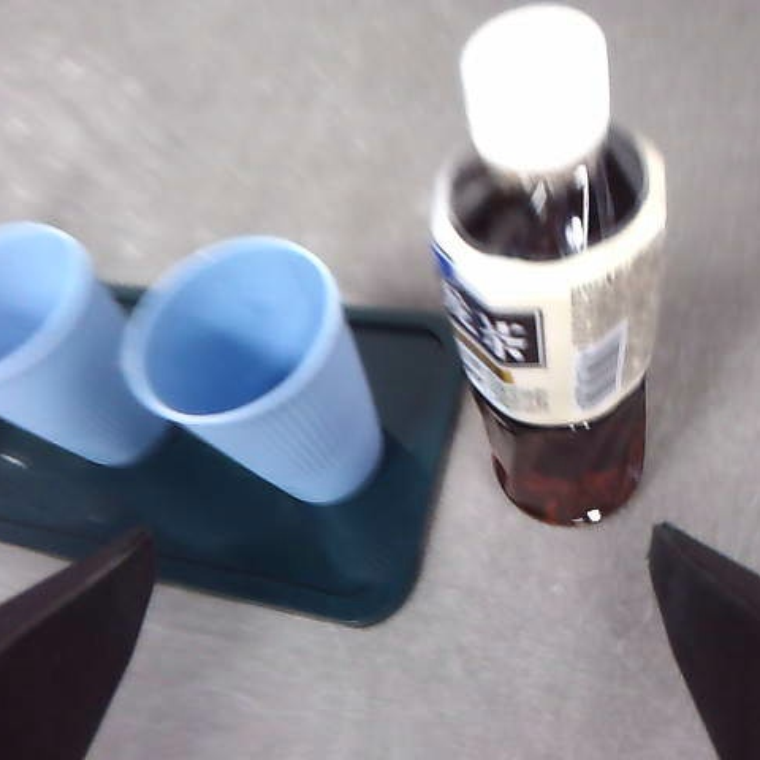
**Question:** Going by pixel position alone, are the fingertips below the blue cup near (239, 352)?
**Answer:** Yes.

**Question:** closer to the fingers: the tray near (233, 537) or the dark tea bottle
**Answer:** The dark tea bottle.

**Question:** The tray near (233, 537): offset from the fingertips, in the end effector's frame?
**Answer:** 8.1 cm to the left; 12.2 cm down; 18.6 cm forward.

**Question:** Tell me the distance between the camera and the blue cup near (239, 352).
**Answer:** 32.4 cm.

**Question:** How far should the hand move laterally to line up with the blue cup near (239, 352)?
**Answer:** 7.4 cm to the left.

